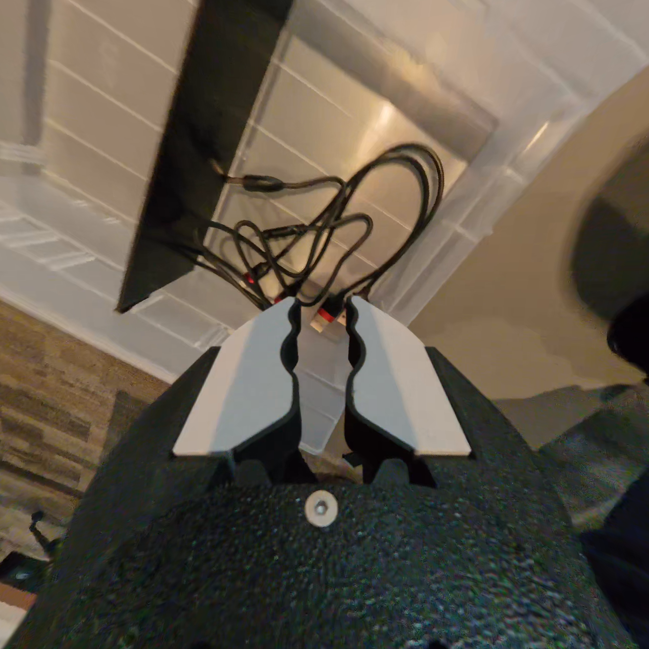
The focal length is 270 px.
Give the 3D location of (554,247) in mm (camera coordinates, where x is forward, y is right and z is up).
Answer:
(187, 158, 53)

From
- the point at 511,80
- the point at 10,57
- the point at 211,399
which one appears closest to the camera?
the point at 211,399

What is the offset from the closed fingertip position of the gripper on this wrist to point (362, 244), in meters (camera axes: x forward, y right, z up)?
(0.048, 0.027, 0.045)

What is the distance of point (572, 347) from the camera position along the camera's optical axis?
0.707 feet

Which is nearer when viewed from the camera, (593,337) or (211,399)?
(211,399)

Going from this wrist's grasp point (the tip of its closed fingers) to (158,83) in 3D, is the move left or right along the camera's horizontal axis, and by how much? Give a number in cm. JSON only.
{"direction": "left", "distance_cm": 10.4}

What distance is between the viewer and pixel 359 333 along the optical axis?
100mm

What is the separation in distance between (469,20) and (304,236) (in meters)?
0.14

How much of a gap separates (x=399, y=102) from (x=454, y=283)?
12.2 cm

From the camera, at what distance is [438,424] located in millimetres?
68

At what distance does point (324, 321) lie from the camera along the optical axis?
0.22 metres

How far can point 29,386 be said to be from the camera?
1446mm

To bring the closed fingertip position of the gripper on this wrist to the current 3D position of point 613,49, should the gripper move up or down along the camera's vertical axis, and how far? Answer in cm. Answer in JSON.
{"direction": "up", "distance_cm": 8.0}

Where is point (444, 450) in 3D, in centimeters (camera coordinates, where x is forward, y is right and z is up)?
(6.2, 2.7, -2.9)

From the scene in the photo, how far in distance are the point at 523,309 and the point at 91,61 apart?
0.34 metres

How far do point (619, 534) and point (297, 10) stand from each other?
343 millimetres

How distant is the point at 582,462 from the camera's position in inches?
47.83

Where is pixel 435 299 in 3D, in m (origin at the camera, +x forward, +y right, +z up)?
(0.213, 0.087, 0.020)

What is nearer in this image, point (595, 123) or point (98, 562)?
point (98, 562)

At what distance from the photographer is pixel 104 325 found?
5.58 inches

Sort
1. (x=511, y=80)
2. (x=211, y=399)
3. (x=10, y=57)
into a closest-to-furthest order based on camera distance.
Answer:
(x=211, y=399)
(x=511, y=80)
(x=10, y=57)

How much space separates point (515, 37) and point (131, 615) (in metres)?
0.20

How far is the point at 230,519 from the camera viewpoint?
0.05 meters

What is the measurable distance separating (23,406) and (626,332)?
2364 mm

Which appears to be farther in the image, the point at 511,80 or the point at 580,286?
the point at 580,286

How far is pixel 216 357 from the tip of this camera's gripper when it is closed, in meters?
0.07

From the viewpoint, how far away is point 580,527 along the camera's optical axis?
1419 millimetres
